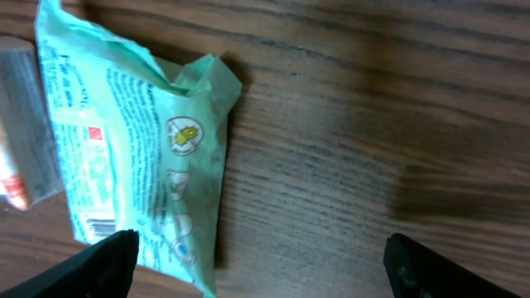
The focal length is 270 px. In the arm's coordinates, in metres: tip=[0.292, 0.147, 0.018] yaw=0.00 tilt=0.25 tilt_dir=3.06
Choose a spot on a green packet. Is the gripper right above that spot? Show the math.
Green packet: pixel (138, 107)
Going straight down, the gripper lands at: (277, 204)
Offset right in the picture ≈ -0.038 m
Offset up in the picture ≈ 0.049 m
Picture right, in the arm's axes = (cos(yaw), sin(yaw)) = (cos(0.00), sin(0.00)) = (1.000, 0.000)
Picture up, in the arm's axes = (-sin(yaw), cos(yaw)) = (0.000, 1.000)
Move = offset right · picture right + offset up · picture up = -0.038 · (1.000, 0.000) + 0.049 · (0.000, 1.000) = (-0.038, 0.049) m
Target = tip + move = (0.292, 0.147) + (-0.038, 0.049) = (0.254, 0.196) m
Length of the move = √((-0.038)² + 0.049²) = 0.062 m
Lined up (within 0.02 m)? 0.062 ≥ 0.02, so no
